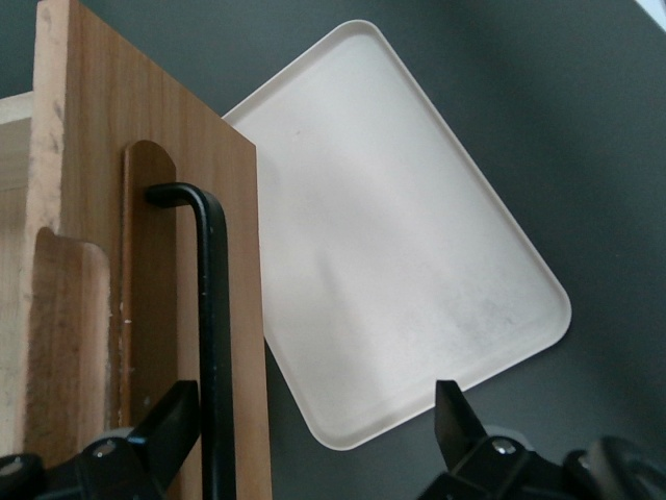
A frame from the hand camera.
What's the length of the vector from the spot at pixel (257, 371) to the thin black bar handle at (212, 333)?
Around 9.4 cm, point to point.

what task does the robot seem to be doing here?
Probably opening or closing a wooden drawer or door

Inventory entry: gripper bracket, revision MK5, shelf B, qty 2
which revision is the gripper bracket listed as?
MK5

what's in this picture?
A wrist-camera view of a wooden drawer or cabinet front with a black bar handle, next to an off-white rectangular tray on a dark grey surface, with black gripper fingers along the bottom edge.

